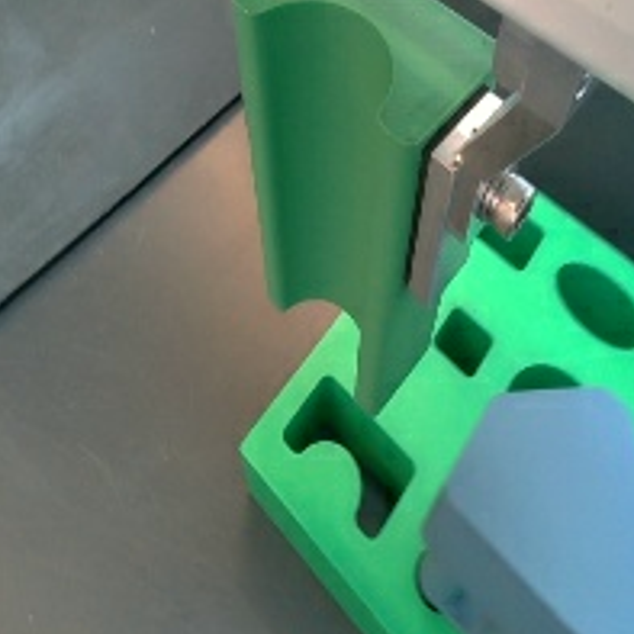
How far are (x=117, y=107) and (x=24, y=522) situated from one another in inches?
8.95

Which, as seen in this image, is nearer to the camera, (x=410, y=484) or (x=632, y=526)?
(x=632, y=526)

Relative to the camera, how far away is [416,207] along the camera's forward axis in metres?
0.116

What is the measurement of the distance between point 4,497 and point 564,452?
300 millimetres

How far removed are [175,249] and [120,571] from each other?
0.555 feet

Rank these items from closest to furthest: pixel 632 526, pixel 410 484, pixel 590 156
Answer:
pixel 632 526 < pixel 410 484 < pixel 590 156

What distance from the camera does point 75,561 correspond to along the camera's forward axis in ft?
0.938

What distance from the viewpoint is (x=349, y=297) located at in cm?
18.3

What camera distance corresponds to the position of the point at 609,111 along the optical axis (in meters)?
0.341

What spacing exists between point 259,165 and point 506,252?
0.245 meters

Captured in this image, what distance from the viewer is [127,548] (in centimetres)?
28.9

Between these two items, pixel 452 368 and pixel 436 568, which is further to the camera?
pixel 452 368

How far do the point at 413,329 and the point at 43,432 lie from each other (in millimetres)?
258

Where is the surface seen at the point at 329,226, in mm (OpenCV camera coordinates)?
(4, -23, 168)

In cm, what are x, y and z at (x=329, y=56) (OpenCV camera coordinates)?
(0.4, -5.3, 13.2)

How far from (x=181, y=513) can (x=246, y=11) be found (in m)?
0.232

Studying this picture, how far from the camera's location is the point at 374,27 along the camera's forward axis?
11.9 centimetres

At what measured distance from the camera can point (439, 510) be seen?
16.2 centimetres

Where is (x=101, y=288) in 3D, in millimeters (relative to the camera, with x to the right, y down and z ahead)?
(-153, -16, 359)

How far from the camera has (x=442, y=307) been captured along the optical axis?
29.7 centimetres

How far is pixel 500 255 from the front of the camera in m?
0.352

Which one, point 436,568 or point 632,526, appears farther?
point 436,568

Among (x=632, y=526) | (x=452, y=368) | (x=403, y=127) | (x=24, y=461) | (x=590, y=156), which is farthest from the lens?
(x=590, y=156)
